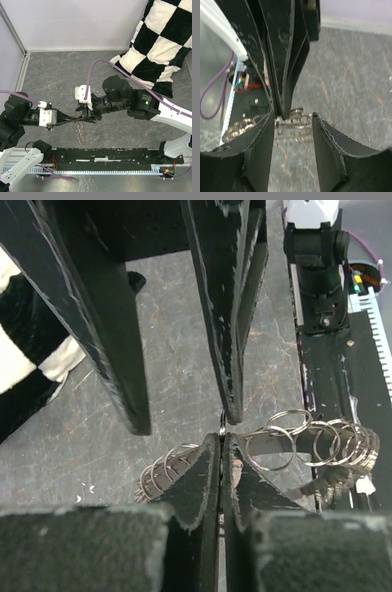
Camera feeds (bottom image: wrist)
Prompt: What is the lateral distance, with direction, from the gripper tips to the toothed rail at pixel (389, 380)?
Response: Right 0.234m.

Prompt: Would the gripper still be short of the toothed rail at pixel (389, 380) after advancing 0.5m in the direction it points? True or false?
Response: False.

